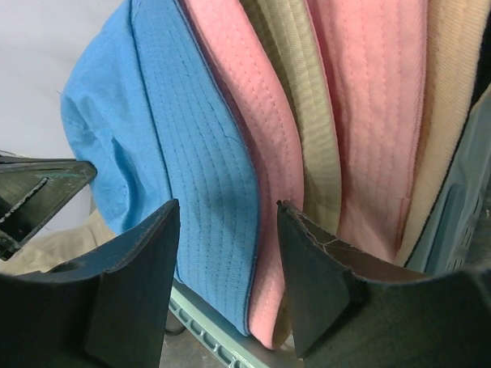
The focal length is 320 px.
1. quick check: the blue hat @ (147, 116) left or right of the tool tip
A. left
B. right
A
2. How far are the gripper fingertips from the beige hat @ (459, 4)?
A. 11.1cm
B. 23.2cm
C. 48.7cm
A
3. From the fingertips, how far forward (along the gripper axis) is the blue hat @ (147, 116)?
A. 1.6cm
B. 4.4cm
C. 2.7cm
B
